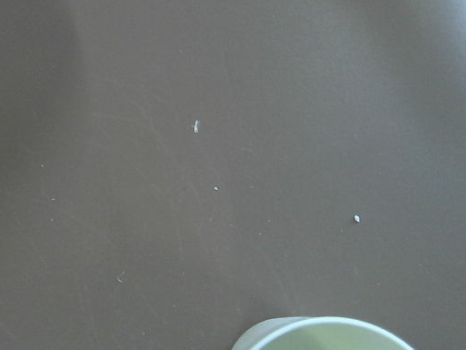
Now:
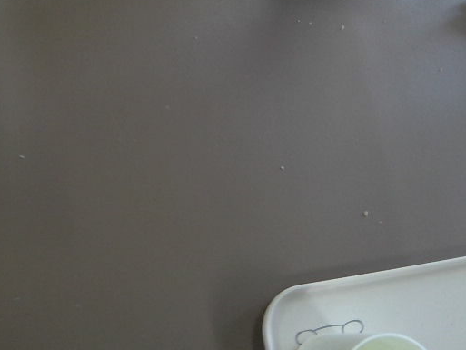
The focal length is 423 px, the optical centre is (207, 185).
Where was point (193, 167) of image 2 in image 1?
out of view
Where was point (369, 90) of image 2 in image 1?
out of view
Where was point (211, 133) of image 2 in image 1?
out of view
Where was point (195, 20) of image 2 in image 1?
out of view
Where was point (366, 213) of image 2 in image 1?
out of view
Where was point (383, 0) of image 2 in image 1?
out of view
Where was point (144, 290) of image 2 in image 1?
out of view
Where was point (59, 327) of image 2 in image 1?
out of view
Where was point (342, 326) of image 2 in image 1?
out of view
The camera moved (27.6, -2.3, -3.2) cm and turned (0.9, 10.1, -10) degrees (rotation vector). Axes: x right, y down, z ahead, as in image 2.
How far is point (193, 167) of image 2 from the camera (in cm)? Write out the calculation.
Match in image 1: out of view, so can't triangulate
Estimated depth: about 33.8 cm
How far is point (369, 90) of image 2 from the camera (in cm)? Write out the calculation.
Match in image 1: out of view, so can't triangulate
Estimated depth: about 39.4 cm
